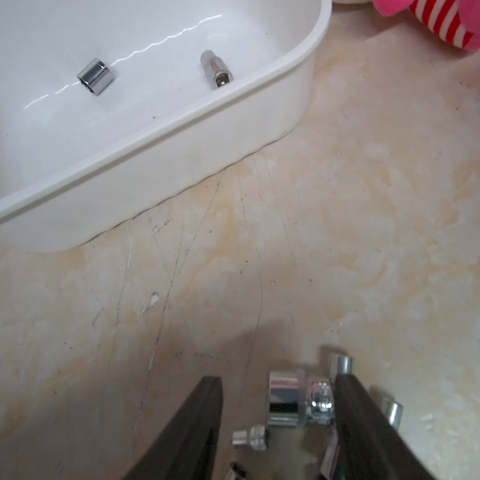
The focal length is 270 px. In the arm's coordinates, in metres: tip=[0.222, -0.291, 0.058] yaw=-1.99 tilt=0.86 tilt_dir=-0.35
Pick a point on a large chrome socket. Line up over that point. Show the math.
Large chrome socket: pixel (286, 399)
Spot straight below the gripper: (281, 381)
Error right in the picture ~ 0.002 m
Error up in the picture ~ -0.007 m
Picture right, in the arm's axes = (cos(yaw), sin(yaw)) = (cos(-1.99), sin(-1.99)) = (-0.407, -0.913)
Picture up, in the arm's axes = (-sin(yaw), cos(yaw)) = (0.913, -0.407)
Move = error right * picture right + error up * picture up = 0.002 * (-0.407, -0.913) + (-0.007) * (0.913, -0.407) = (-0.007, 0.001) m
New position = tip + move = (0.222, -0.291) + (-0.007, 0.001) = (0.215, -0.290) m
Distance to move = sqrt((-0.007)**2 + 0.001**2) = 0.007 m
Lined up before the move (within 0.02 m)? 0.007 < 0.02, so yes
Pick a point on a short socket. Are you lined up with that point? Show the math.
Short socket: pixel (96, 77)
Spot straight below the gripper: (281, 381)
Error right in the picture ~ -0.145 m
Error up in the picture ~ 0.201 m
Picture right, in the arm's axes = (cos(yaw), sin(yaw)) = (cos(-1.99), sin(-1.99)) = (-0.407, -0.913)
Picture up, in the arm's axes = (-sin(yaw), cos(yaw)) = (0.913, -0.407)
Move = error right * picture right + error up * picture up = -0.145 * (-0.407, -0.913) + 0.201 * (0.913, -0.407) = (0.243, 0.051) m
New position = tip + move = (0.222, -0.291) + (0.243, 0.051) = (0.465, -0.240) m
Distance to move = sqrt(0.243**2 + 0.051**2) = 0.248 m
Lined up (within 0.02 m)? 0.248 >= 0.02, so no
